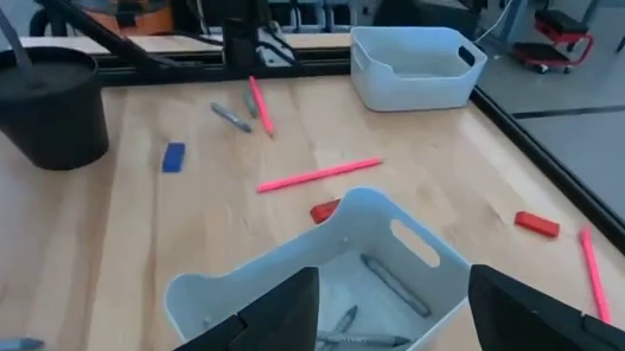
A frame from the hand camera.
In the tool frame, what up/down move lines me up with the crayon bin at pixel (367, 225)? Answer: 8.2 centimetres down
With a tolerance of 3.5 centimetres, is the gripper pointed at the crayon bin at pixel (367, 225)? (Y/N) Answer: N
